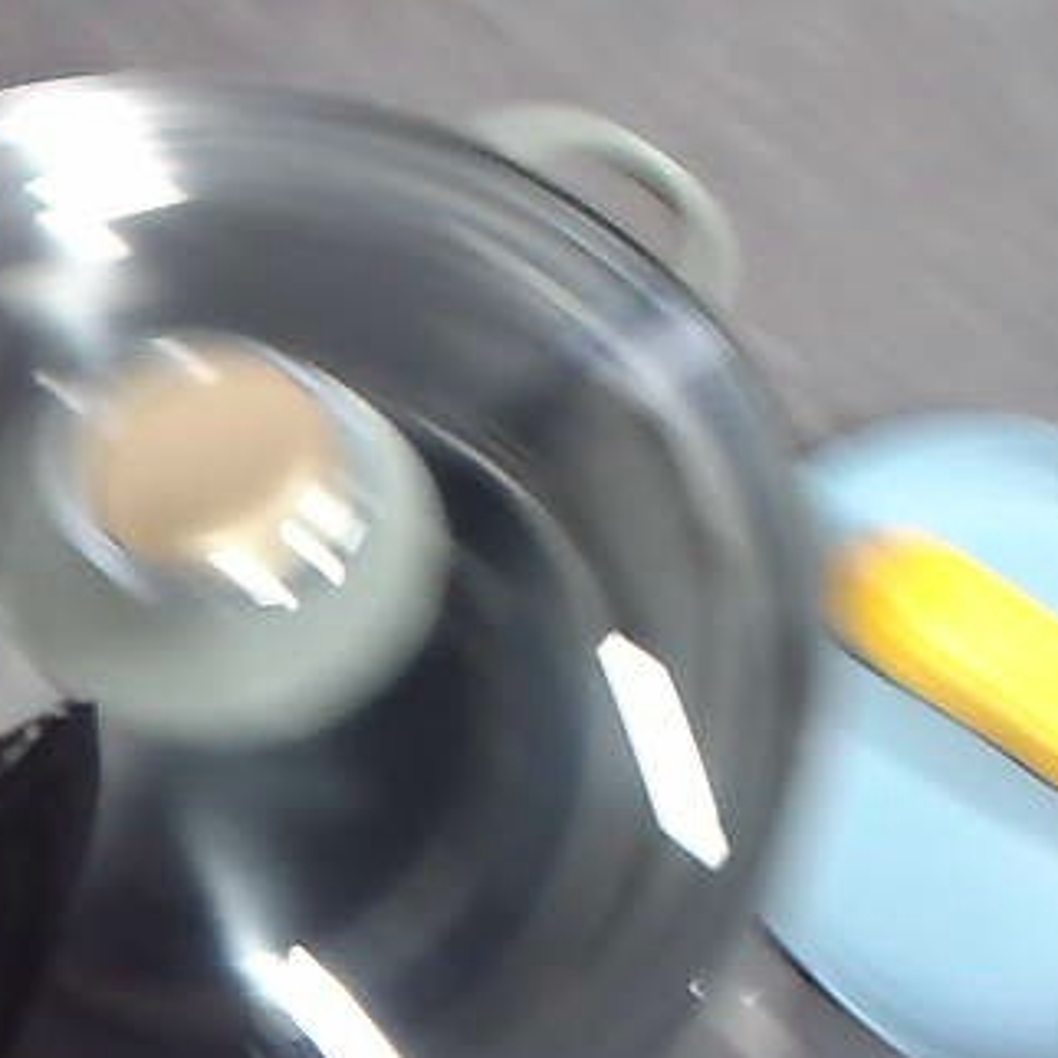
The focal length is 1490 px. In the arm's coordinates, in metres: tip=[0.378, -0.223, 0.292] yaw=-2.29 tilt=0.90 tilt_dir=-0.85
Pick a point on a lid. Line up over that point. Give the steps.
Lid: at (514, 734)
Where the gripper would land: (473, 1040)
Gap right in the image ≈ 0.012 m
Gap up in the image ≈ 0.079 m
Image right, in the arm's axes = (cos(yaw), sin(yaw)) = (cos(-2.29), sin(-2.29)) = (-0.659, -0.752)
Image up, in the arm's axes = (-sin(yaw), cos(yaw)) = (0.752, -0.659)
Move = gap right × image right + gap up × image up = 0.012 × (-0.659, -0.752) + 0.079 × (0.752, -0.659) = (0.052, -0.061) m
Goal = tip + move = (0.378, -0.223) + (0.052, -0.061) = (0.430, -0.284) m
Length of the move = √(0.052² + (-0.061)²) = 0.080 m
Lined up already (within 0.02 m)? 0.080 ≥ 0.02, so no
